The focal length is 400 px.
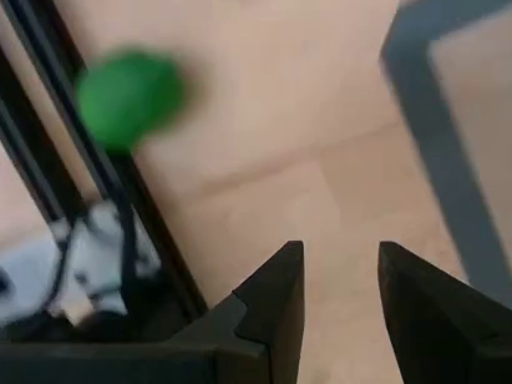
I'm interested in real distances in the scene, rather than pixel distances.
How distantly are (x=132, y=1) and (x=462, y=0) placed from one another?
0.19m

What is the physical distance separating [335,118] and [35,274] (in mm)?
236

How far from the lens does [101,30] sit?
263mm

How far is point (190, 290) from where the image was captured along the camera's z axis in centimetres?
28.8

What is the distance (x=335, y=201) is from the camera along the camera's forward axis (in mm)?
243

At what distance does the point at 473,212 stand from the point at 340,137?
8.7 centimetres

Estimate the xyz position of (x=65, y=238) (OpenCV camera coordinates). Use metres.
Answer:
(-0.124, 0.031, 0.282)

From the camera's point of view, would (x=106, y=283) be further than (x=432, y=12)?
Yes

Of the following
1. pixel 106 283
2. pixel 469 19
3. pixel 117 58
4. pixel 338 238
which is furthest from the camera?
pixel 106 283

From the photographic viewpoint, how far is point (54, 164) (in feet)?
0.94

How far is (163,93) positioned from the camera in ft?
0.77

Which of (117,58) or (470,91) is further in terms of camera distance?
(117,58)

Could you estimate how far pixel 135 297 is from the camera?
10.38 inches

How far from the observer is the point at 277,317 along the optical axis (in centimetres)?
6.4

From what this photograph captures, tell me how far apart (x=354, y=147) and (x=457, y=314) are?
176 mm

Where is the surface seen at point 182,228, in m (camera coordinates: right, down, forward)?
(-0.049, 0.025, 0.285)

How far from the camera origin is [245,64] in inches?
9.36
